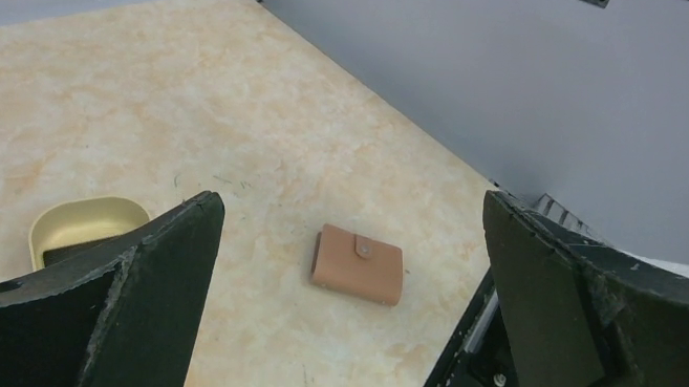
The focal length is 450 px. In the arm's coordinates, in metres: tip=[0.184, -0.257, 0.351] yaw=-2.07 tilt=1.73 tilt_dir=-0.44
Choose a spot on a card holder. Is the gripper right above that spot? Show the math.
Card holder: pixel (358, 263)
Going straight down, the gripper lands: below the image
Offset right in the image ≈ 0.123 m
Offset up in the image ≈ 0.209 m
Image right, in the arm's axes = (cos(yaw), sin(yaw)) = (cos(-2.07), sin(-2.07)) = (-0.479, -0.878)
Image up, in the arm's axes = (-sin(yaw), cos(yaw)) = (0.878, -0.479)
Move = offset right × image right + offset up × image up = 0.123 × (-0.479, -0.878) + 0.209 × (0.878, -0.479) = (0.125, -0.208) m
Target = tip + move = (0.184, -0.257) + (0.125, -0.208) = (0.309, -0.465) m
Distance to move = √(0.125² + (-0.208)²) = 0.243 m
Lined up (within 0.02 m)? 0.243 ≥ 0.02, so no
